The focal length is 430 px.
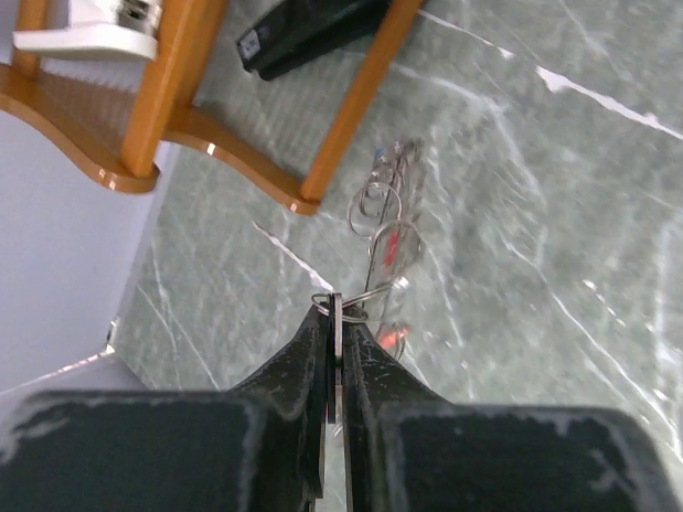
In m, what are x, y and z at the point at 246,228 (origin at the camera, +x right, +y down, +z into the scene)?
(-0.093, -0.026, 0.423)

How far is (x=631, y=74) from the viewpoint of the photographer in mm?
259

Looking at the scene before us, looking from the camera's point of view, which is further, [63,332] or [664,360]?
[63,332]

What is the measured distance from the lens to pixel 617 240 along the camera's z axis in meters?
0.275

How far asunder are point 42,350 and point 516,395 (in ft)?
1.705

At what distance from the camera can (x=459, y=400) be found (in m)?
0.344

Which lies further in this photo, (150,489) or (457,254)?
(457,254)

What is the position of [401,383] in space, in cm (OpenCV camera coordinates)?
(1.1, 2.4, 8.3)

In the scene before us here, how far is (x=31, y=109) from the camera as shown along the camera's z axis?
0.262 m

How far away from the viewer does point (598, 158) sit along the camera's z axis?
0.273 meters

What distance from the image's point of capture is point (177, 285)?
486 mm

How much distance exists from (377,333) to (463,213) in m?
0.125

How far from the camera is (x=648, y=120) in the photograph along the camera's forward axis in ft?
0.847

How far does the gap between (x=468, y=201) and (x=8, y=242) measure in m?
0.402

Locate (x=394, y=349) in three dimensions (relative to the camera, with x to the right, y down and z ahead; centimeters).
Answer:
(4.5, 7.8, 36.3)

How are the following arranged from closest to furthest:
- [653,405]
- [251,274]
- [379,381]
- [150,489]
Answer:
1. [150,489]
2. [379,381]
3. [653,405]
4. [251,274]

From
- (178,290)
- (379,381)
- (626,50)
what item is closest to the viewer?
(379,381)

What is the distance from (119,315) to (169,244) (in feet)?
0.492

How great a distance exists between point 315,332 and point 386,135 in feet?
0.840

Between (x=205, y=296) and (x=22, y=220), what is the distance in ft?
0.587

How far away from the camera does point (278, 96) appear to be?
380 millimetres

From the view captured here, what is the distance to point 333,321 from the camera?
12.1 centimetres
